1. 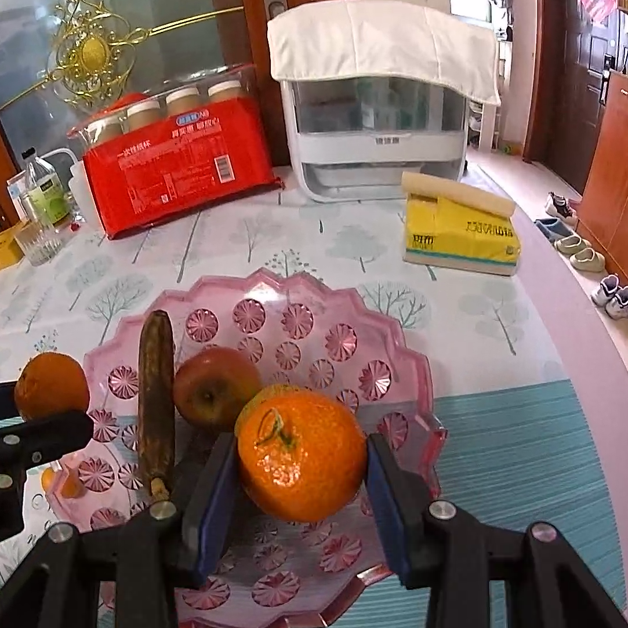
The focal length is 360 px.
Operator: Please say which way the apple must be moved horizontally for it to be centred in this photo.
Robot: Right.
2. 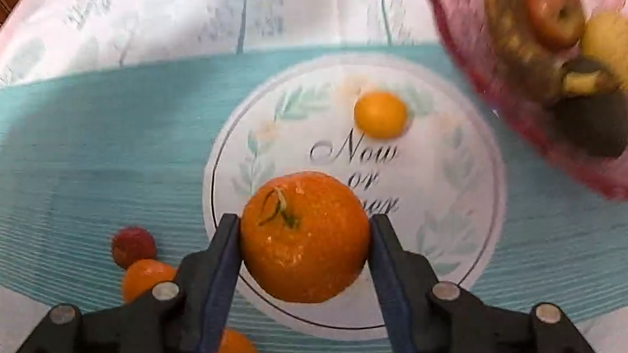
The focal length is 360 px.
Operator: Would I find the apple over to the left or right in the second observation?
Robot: Right.
